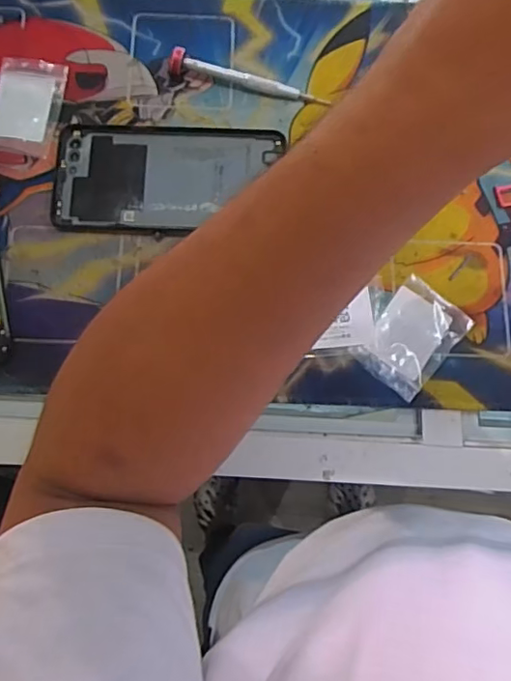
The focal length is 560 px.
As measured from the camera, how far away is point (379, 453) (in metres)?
0.356

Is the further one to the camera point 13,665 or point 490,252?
point 490,252

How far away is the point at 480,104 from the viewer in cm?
12.4

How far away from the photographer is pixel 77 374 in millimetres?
225

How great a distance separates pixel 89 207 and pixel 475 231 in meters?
0.261

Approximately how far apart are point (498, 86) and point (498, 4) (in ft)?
0.053

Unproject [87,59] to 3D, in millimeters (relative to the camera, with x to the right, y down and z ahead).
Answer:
(-120, -201, 378)

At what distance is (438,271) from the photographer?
37.4 cm

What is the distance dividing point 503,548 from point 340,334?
0.161 m

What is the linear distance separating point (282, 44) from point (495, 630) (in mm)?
375

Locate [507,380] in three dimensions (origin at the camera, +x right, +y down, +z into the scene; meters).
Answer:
(0.158, 0.023, 0.364)

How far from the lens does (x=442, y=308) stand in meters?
0.367

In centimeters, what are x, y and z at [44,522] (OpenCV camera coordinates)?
(-8.5, 7.2, 22.6)

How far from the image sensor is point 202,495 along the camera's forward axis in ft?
4.220

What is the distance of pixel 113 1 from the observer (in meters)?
0.389

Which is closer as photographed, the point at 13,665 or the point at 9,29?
the point at 13,665

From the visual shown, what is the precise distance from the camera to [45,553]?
0.213m

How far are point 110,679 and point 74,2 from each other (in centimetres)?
41.9

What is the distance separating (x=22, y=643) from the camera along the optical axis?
0.637 feet

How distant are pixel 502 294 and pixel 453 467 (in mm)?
117

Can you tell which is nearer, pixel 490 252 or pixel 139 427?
pixel 139 427
